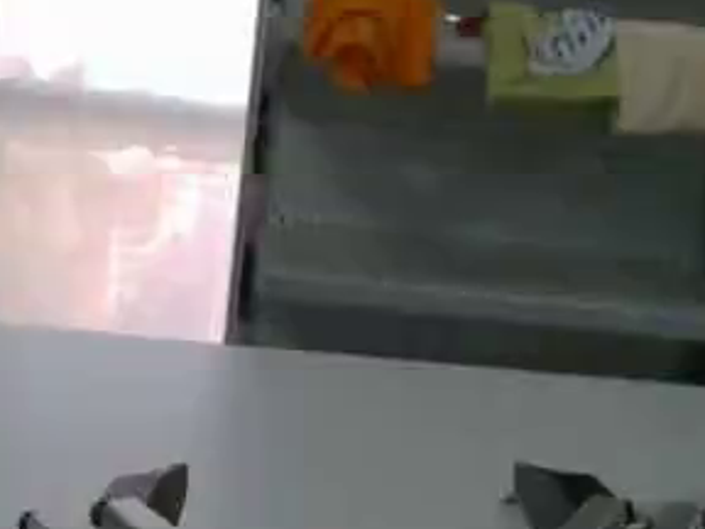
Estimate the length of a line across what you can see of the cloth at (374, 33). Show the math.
Physical span: about 18.1 cm
Edge pixels: (304, 33), (434, 33)
Span in pixels = 434 - 304 = 130 px
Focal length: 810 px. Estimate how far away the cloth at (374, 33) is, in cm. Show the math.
Distance from the camera = focal length * physical span / span in pixels = 810 * 18.1 / 130 = 112.8 cm
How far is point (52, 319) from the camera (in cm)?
179.6
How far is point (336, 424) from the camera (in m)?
0.513
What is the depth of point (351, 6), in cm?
110.6
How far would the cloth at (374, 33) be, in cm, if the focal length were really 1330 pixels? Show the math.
Distance from the camera = focal length * physical span / span in pixels = 1330 * 18.1 / 130 = 185.2 cm
